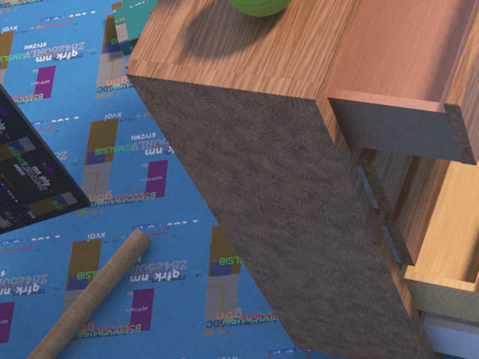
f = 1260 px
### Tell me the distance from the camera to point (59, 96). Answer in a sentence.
Point (59, 96) sits about 1.6m away.

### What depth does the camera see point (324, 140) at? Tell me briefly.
Looks like 0.9m.

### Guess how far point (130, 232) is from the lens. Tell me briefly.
Roughly 1.5m.

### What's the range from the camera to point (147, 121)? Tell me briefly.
Roughly 1.6m.

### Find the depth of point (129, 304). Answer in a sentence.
The depth is 1.4m.

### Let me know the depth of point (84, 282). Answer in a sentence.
That's 1.5m.

